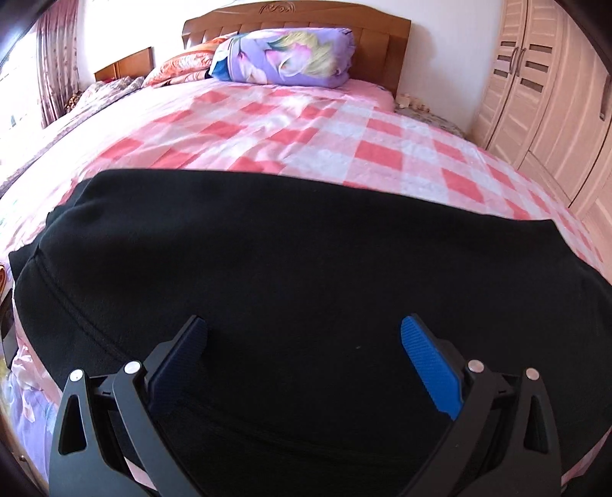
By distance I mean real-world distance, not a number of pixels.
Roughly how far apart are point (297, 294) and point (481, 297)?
0.130m

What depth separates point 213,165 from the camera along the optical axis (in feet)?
0.744

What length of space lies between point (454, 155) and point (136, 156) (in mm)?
471

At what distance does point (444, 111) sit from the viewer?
1.254 metres

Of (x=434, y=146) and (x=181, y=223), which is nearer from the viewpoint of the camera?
(x=181, y=223)

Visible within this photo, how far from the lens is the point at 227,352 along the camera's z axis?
102mm

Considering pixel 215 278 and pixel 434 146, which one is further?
pixel 434 146

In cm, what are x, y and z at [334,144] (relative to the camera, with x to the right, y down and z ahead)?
(3.6, -13.2, 26.9)

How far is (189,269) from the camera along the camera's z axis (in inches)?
4.99

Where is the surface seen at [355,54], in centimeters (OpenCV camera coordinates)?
(31.1, -123.2, 106.1)

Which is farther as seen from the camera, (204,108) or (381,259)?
(204,108)

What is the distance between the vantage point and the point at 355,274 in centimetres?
13.4

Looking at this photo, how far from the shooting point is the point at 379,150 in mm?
271

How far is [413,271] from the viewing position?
0.454 ft

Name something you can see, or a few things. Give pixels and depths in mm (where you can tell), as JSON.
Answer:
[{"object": "wooden headboard", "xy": [299, 20]}, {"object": "pink checked sheet", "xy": [306, 130], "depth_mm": 295}, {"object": "folded purple floral quilt", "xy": [287, 56], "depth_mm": 791}, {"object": "light wardrobe", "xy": [543, 95]}]

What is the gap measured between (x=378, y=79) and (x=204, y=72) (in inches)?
42.04

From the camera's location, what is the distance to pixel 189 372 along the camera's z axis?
0.270ft

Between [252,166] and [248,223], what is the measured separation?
0.340ft
